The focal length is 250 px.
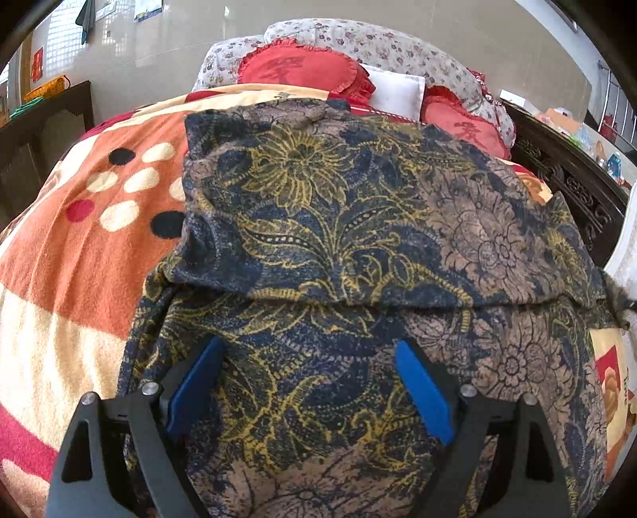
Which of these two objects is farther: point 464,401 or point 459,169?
point 459,169

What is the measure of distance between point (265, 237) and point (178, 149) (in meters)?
0.151

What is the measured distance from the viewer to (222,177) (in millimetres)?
155

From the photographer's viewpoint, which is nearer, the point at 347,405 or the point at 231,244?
the point at 347,405

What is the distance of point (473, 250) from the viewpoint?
15.7 centimetres

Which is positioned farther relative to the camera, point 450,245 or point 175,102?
point 175,102

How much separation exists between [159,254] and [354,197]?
14.3 cm

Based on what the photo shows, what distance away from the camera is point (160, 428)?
0.052m

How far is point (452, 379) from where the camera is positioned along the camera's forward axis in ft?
0.243

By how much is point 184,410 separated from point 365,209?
16.1cm

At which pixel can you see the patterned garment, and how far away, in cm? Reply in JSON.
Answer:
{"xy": [358, 222], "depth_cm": 16.1}

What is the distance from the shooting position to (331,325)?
0.118 metres

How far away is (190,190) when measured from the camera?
0.147 meters

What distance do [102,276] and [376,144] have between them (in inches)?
9.71

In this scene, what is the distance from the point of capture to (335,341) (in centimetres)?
11.3

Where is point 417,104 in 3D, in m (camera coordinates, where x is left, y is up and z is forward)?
(-0.358, 0.550, 0.609)

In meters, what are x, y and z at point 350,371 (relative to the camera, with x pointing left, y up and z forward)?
(-0.019, -0.045, 0.104)

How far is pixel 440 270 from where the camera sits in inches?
5.65
